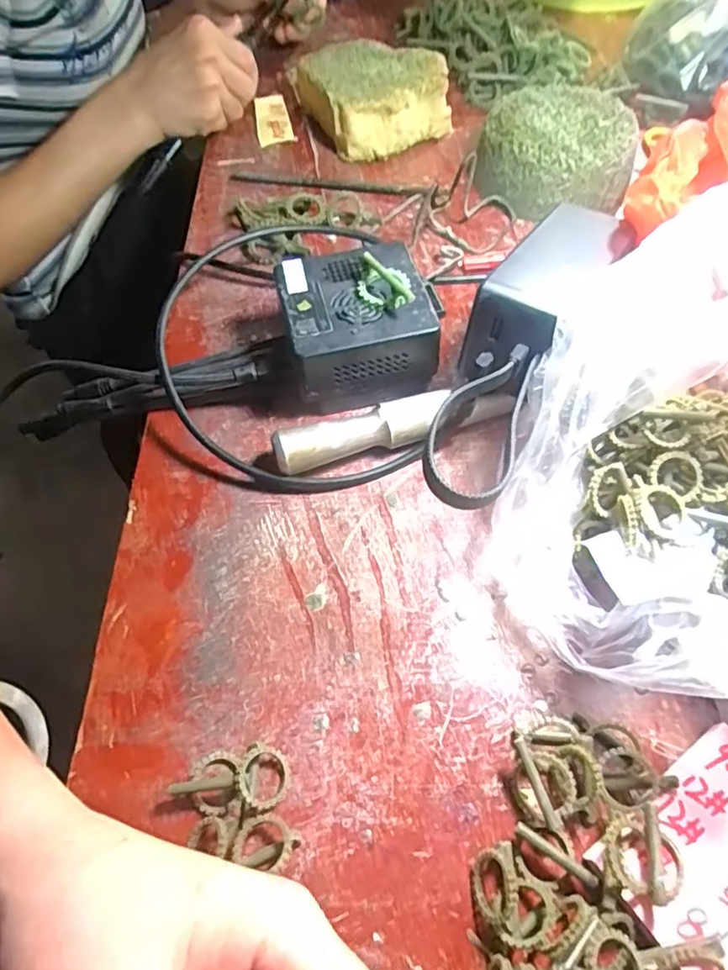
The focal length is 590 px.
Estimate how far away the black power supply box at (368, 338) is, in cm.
33.2
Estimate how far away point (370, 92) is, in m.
0.45
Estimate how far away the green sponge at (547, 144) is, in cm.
42.0
